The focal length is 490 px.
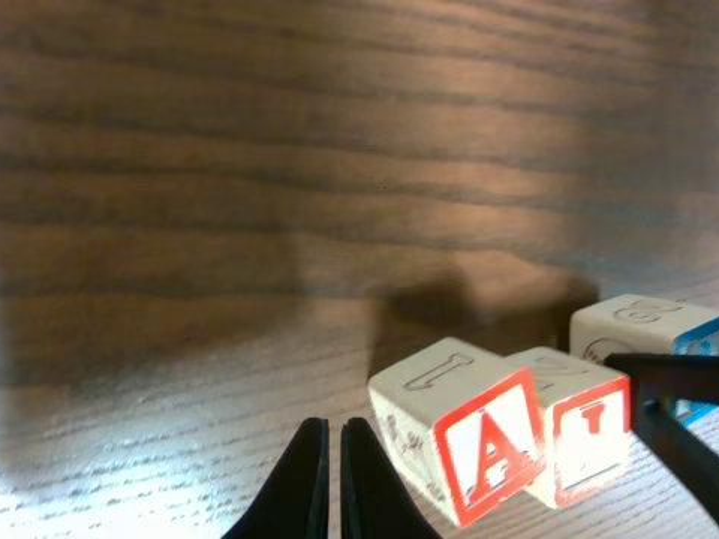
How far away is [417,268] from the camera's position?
136mm

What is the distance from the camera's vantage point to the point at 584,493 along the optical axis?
0.132 m

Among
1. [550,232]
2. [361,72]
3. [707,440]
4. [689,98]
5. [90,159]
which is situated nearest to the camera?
[90,159]

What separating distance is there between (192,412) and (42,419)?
31mm

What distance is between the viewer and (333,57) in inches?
4.63

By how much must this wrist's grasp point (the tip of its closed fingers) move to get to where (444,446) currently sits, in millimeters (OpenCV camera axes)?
(25, 5, 13)

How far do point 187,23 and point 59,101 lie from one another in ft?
0.102

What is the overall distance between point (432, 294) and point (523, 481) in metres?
0.052

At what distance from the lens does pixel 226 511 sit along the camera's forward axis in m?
0.118

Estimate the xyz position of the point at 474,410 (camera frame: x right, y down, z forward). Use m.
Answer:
(0.026, 0.032, 0.111)

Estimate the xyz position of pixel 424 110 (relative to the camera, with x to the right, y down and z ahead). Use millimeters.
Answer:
(17, -43, 131)

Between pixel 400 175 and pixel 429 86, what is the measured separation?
2.5cm

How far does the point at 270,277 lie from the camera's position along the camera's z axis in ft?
0.383

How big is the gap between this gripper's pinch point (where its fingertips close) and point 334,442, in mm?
37

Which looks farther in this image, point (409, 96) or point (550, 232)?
point (550, 232)

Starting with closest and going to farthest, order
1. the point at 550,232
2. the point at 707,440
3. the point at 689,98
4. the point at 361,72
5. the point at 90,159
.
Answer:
the point at 90,159 < the point at 361,72 < the point at 550,232 < the point at 689,98 < the point at 707,440

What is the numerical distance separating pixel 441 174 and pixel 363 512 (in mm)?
97

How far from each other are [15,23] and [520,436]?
13.9cm

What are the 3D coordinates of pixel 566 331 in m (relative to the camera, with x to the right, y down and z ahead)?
(0.069, 0.021, 0.166)

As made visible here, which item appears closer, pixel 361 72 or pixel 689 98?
pixel 361 72

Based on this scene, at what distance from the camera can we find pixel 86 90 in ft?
0.309

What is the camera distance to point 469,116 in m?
0.138

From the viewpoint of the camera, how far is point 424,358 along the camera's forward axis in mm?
134

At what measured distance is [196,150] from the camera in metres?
0.105

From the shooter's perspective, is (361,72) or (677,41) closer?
(361,72)

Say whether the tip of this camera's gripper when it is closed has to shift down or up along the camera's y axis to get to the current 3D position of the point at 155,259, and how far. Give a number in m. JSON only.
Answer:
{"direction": "up", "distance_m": 0.036}

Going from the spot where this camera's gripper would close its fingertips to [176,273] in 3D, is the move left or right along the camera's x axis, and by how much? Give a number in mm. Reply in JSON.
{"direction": "left", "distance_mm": 35}
